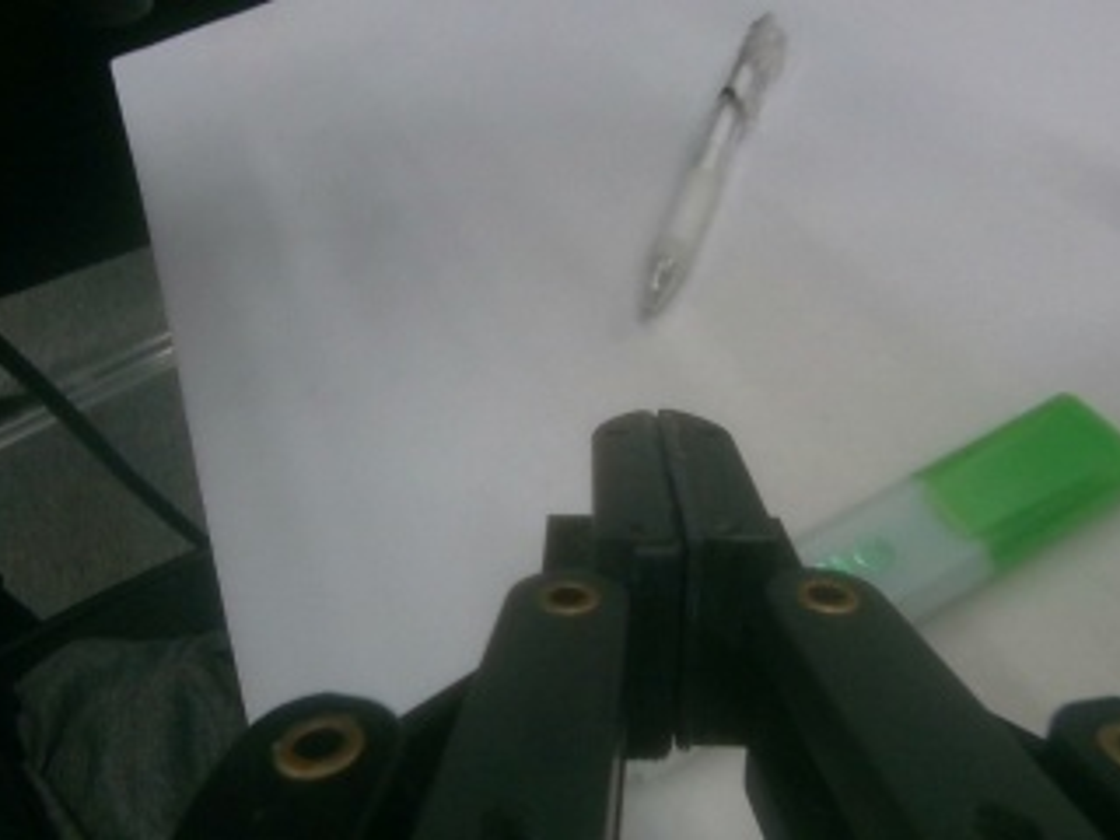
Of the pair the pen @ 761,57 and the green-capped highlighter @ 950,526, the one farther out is the pen.
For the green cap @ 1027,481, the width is two centimetres.
